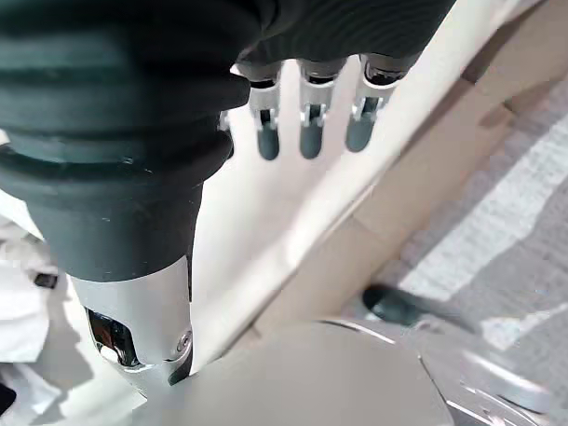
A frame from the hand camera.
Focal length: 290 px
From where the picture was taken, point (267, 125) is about 15.9 cm away.
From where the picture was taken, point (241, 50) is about 6.2 cm away.
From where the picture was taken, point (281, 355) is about 11.6 cm away.
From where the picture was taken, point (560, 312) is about 54.6 cm away.
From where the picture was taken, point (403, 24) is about 8.9 cm away.
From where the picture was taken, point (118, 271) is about 6.2 cm away.
